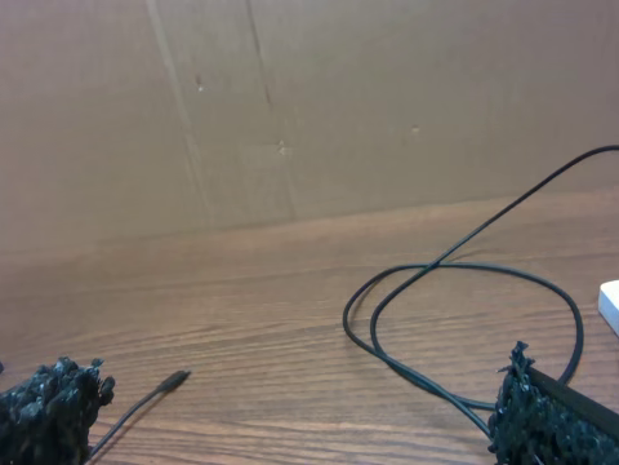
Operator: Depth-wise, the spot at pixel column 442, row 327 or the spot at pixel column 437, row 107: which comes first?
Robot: The spot at pixel column 442, row 327
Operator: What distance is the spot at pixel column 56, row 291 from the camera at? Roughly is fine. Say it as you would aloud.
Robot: Sixty-one centimetres
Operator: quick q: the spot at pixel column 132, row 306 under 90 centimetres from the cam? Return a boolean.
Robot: True
